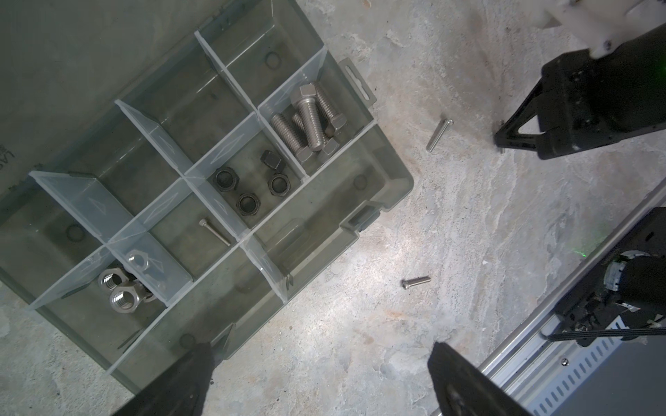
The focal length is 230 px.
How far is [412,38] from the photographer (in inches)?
9.76

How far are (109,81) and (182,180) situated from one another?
122 mm

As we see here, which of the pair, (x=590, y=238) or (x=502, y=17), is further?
(x=590, y=238)

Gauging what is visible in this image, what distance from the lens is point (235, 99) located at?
8.81 inches

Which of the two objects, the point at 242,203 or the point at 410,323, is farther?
the point at 410,323

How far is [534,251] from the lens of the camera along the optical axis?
12.05 inches

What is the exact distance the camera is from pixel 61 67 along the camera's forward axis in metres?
0.199

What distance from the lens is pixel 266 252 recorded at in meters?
0.248

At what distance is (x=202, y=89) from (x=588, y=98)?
0.320m

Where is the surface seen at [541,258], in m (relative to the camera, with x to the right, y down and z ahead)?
(0.292, 0.048, 0.309)

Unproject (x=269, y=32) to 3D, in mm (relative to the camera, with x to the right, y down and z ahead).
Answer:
(-51, -167, 222)

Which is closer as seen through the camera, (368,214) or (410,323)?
(368,214)

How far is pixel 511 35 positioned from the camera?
0.266 metres

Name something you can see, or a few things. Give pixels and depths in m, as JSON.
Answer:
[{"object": "tabletop", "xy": [360, 259], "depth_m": 0.267}]

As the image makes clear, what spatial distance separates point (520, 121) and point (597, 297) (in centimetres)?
26.0

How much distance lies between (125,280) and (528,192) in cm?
46.1

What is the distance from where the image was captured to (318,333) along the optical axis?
0.879 ft

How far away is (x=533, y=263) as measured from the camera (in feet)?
1.010
